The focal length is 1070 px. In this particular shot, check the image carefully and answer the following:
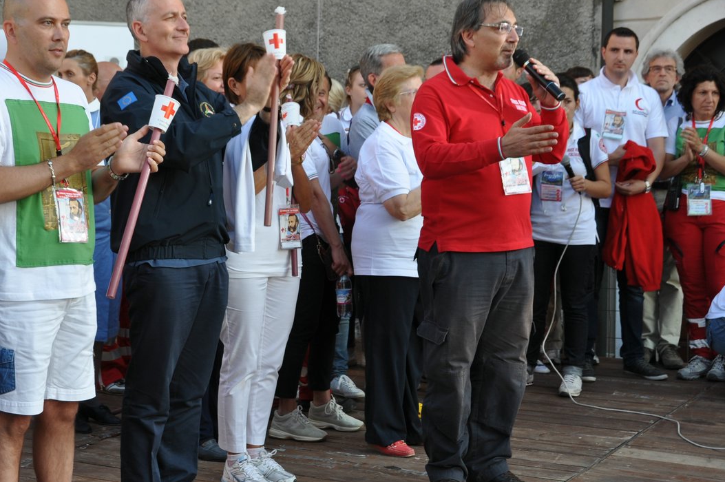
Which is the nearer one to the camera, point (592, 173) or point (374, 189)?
point (374, 189)

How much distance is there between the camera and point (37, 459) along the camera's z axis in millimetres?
3491

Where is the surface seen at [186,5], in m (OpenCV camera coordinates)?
(-1.81, -2.42, 10.84)

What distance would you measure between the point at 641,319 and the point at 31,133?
5.07 meters

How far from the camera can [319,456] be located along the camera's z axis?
16.9 ft

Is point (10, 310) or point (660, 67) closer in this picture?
point (10, 310)

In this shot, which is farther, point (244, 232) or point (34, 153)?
point (244, 232)

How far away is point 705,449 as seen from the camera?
5399mm

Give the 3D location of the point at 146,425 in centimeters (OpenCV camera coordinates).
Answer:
(-76, 65, 376)

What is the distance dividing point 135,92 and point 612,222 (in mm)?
4331

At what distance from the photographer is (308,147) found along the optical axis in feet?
16.9

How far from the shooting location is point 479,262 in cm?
437

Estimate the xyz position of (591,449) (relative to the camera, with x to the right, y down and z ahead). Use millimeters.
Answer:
(1127, 1030, 5368)

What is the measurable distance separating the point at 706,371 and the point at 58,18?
17.0 ft

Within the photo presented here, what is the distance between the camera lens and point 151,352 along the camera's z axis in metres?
3.74

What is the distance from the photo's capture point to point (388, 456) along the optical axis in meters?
5.17

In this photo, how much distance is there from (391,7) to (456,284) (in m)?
6.07

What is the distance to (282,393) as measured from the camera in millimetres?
5544

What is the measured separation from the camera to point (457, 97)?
442cm

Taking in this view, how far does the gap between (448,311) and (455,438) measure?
0.53 meters

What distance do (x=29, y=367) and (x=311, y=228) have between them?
7.81 feet

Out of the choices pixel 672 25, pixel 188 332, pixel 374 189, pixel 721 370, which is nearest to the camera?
pixel 188 332

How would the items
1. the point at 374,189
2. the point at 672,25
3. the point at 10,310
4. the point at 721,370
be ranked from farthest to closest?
the point at 672,25, the point at 721,370, the point at 374,189, the point at 10,310
